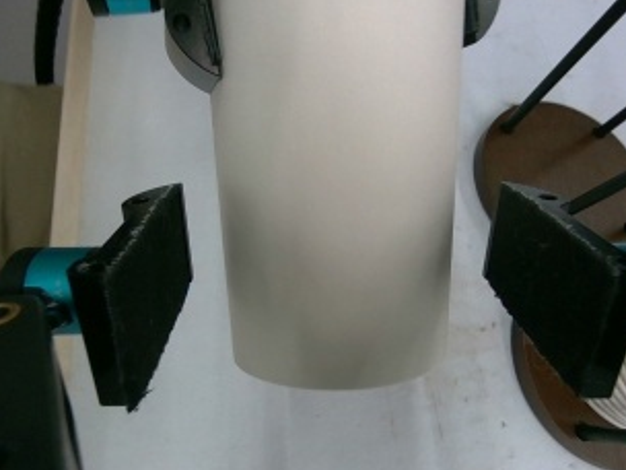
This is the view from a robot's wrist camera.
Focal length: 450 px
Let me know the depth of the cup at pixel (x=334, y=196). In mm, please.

about 83 millimetres

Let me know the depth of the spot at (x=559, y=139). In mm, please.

about 273 millimetres

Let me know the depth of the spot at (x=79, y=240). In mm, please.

about 210 millimetres

